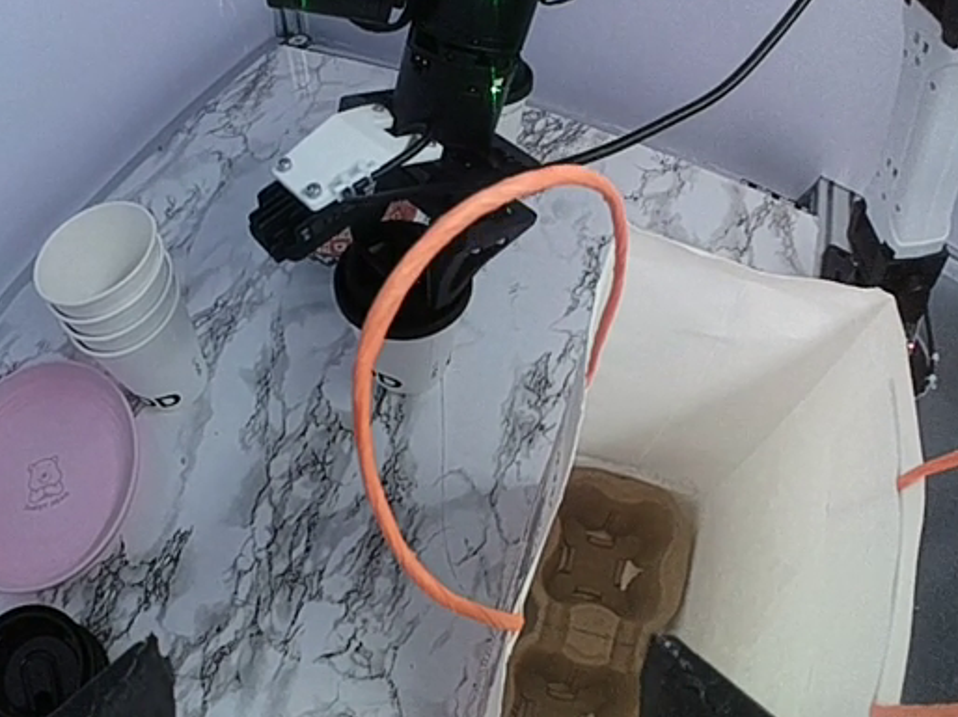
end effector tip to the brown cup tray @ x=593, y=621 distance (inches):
11
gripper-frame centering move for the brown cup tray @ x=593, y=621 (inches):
4 right and 8 down
